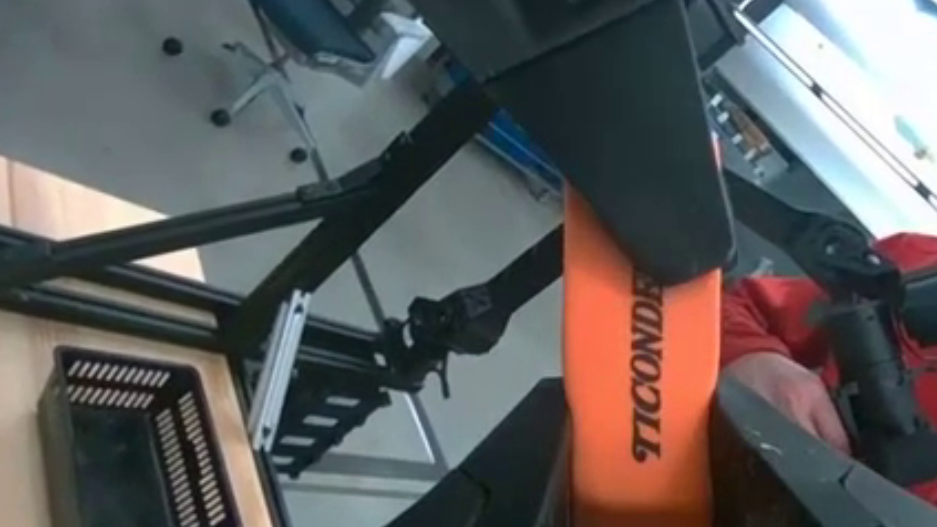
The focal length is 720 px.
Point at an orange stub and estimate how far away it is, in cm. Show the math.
Position in the image: (641, 326)
Endpoints: (565, 386), (714, 386)
Size in the image = 714 − 565 = 149 px
True size ≈ 1.9 cm
Distance from the camera = focal length × true size ÷ size in the image = 720 × 1.9 ÷ 149 = 9.2 cm
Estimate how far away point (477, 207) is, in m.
4.421
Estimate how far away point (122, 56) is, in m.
2.481
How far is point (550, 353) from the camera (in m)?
3.778
